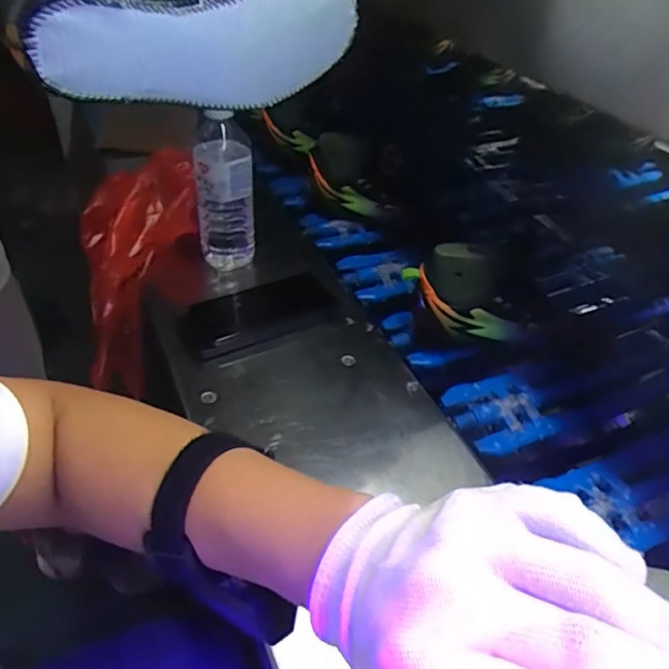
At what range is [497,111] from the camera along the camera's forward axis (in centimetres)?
135.8

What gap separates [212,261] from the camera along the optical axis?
77.8 cm

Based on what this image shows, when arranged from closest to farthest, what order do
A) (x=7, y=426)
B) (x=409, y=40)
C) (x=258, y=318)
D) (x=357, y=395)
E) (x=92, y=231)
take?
(x=7, y=426), (x=357, y=395), (x=258, y=318), (x=92, y=231), (x=409, y=40)

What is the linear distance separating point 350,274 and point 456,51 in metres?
0.959

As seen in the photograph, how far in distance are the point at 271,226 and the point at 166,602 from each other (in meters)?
0.806

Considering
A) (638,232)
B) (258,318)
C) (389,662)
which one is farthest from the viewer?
(638,232)

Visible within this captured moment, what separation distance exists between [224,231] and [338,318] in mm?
197

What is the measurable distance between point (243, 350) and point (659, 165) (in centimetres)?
99.2

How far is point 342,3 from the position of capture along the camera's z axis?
44.3cm

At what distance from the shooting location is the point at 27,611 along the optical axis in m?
1.128

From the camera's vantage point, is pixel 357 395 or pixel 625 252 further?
pixel 625 252

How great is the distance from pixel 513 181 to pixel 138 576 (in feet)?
3.573

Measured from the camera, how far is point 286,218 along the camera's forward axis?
0.938 meters

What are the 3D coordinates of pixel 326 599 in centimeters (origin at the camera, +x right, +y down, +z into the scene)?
(-0.3, 10.1, 21.9)

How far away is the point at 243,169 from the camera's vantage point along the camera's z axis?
2.219 feet

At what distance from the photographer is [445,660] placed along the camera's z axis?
0.163m

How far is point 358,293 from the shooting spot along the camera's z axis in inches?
31.63

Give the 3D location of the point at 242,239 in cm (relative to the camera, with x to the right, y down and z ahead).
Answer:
(-11.8, -12.1, 73.4)

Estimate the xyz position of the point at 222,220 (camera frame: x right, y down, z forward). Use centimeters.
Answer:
(-14.2, -14.6, 73.1)

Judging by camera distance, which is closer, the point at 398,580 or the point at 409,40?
the point at 398,580

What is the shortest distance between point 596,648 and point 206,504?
0.175 m

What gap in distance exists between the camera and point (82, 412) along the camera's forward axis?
32.3 cm

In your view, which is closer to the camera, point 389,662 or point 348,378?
point 389,662
